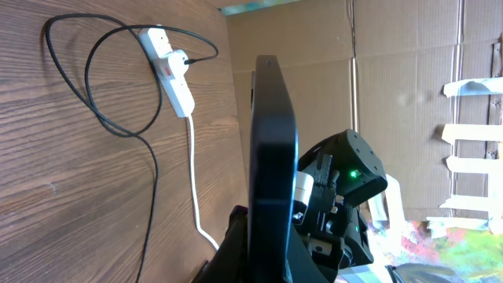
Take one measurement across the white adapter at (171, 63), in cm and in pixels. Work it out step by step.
Actual size ≈ 19.6 cm
Opposite edges: (155, 28), (193, 110)
Size in the image = √((193 - 155)² + (110 - 28)²) = 90 px
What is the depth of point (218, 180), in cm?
82.0
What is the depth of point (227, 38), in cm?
95.3
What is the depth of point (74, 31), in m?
0.370
